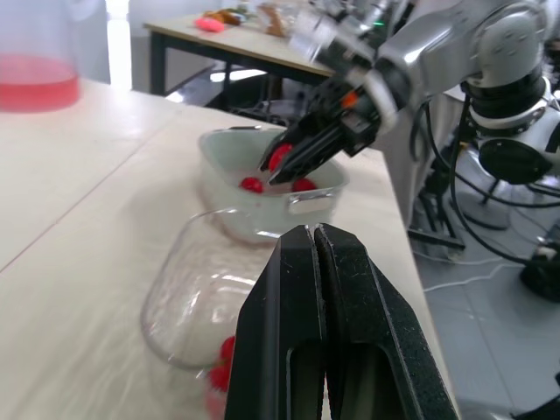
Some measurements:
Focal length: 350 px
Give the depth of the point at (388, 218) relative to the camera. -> 48.6cm
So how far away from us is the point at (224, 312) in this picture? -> 29.5cm
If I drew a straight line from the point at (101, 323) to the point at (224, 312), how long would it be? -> 9.6cm
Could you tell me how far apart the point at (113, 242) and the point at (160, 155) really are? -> 19.5cm
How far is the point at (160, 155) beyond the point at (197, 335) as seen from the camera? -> 22.8cm
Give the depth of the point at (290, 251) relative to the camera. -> 7.5cm
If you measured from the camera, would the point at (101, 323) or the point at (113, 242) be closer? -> the point at (101, 323)
